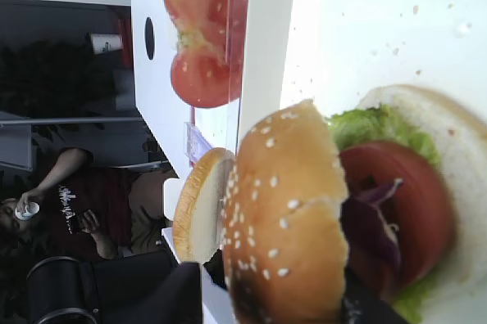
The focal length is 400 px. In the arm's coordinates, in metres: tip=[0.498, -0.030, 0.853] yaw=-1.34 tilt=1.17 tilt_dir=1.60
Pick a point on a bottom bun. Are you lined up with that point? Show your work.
Bottom bun: at (484, 187)
Going straight down, the gripper lands at: (452, 257)
Offset right in the image ≈ 0.020 m
Offset up in the image ≈ 0.031 m
Image right, in the arm's axes = (cos(yaw), sin(yaw)) = (cos(-1.34), sin(-1.34)) = (0.229, -0.973)
Image up, in the arm's axes = (-sin(yaw), cos(yaw)) = (0.973, 0.229)
Move = offset right × image right + offset up × image up = 0.020 × (0.229, -0.973) + 0.031 × (0.973, 0.229) = (0.035, -0.012) m
New position = tip + move = (0.498, -0.030) + (0.035, -0.012) = (0.533, -0.042) m
Length of the move = √(0.035² + (-0.012)²) = 0.037 m
Lined up (within 0.02 m)? 0.037 ≥ 0.02, so no
